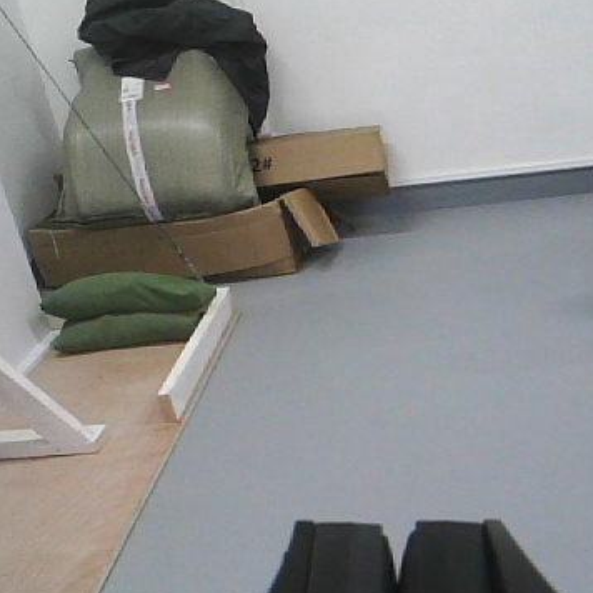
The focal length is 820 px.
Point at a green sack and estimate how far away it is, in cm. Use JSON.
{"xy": [107, 294], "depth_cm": 234.6}
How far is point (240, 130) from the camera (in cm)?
278.1
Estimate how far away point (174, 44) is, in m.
2.74
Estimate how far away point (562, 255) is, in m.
2.67
